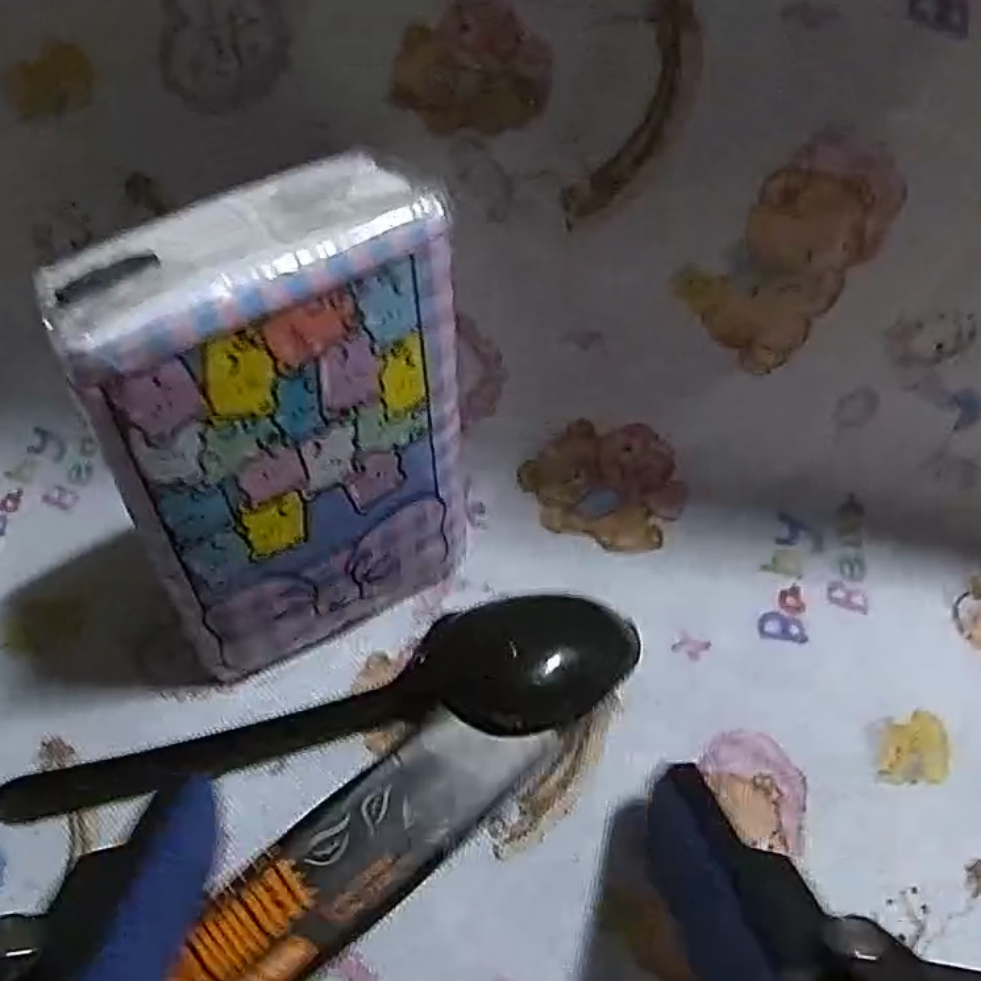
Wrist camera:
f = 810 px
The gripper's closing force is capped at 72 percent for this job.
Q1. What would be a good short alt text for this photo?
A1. Gripper approaching objects on bear-print fabric

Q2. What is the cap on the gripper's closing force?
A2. The closing force is capped at 72 percent.

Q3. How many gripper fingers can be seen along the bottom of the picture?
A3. Two gripper fingers are visible.

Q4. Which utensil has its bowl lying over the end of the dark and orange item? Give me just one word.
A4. Spoon

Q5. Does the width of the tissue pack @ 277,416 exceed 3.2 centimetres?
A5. Yes.

